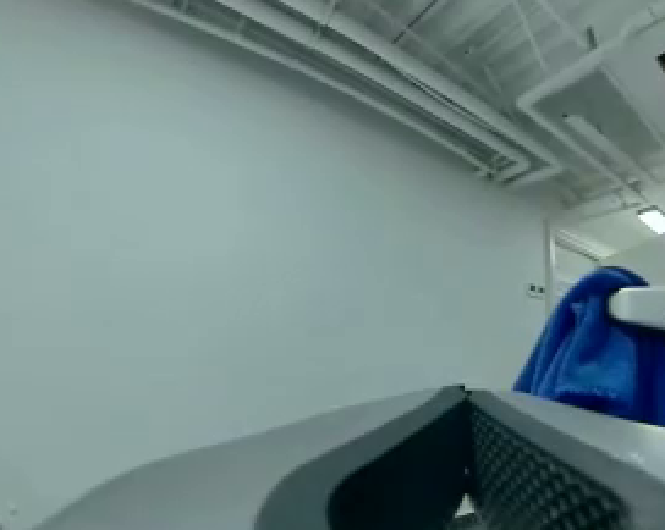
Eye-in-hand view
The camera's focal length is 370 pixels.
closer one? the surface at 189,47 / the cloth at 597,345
cloth at 597,345
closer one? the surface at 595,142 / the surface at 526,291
surface at 595,142
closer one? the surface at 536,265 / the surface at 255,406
surface at 255,406
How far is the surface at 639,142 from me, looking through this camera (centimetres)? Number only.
182
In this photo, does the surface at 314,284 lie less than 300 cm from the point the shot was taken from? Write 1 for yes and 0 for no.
1
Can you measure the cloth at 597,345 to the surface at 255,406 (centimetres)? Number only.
147
